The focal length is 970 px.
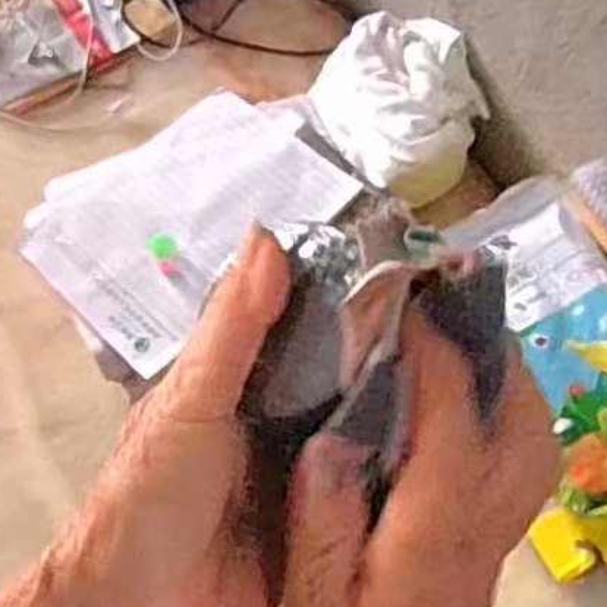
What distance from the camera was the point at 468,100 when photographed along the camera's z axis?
2.984ft

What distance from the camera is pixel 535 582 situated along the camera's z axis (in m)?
0.763

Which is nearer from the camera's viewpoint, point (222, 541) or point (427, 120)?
point (222, 541)

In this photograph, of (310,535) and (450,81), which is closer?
(310,535)

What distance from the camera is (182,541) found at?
26.9 centimetres

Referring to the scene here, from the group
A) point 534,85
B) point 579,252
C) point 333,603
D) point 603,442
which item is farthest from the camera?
point 534,85

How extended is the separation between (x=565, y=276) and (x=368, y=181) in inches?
8.99

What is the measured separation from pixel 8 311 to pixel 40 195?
11.7 centimetres

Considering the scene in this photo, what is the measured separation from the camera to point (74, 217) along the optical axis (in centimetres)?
87.2

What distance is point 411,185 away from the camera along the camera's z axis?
0.890m

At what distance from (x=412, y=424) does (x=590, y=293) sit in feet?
1.609

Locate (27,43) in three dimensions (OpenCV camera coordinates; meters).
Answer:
(-0.294, -0.276, 0.994)

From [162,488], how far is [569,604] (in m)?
0.585

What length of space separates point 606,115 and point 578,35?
2.61 inches

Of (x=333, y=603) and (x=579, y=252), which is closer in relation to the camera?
(x=333, y=603)

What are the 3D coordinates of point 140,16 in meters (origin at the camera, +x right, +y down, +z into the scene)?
(-0.174, -0.306, 1.004)

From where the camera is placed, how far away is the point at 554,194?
775mm

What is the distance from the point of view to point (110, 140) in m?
0.937

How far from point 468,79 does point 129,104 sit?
33.4cm

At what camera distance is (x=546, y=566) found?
2.511ft

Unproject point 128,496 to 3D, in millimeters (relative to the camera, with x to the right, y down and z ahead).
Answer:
(-47, 51, 262)

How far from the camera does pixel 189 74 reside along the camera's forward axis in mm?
988

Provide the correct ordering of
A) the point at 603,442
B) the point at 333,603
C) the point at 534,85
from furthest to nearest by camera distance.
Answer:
the point at 534,85 → the point at 603,442 → the point at 333,603
